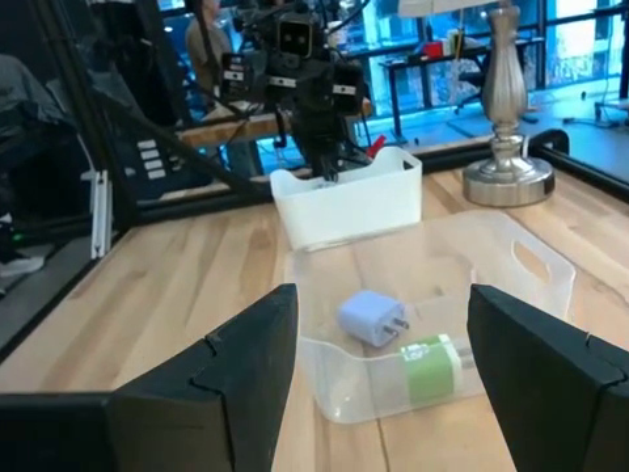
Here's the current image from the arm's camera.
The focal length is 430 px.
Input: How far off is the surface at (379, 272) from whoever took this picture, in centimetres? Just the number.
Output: 46.8
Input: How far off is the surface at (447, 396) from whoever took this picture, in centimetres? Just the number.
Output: 28.4
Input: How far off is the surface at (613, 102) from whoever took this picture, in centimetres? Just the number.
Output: 342.1
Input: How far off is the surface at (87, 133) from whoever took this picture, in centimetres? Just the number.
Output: 70.1
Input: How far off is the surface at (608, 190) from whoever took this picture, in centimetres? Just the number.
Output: 53.7
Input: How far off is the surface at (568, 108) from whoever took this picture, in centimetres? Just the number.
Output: 378.4
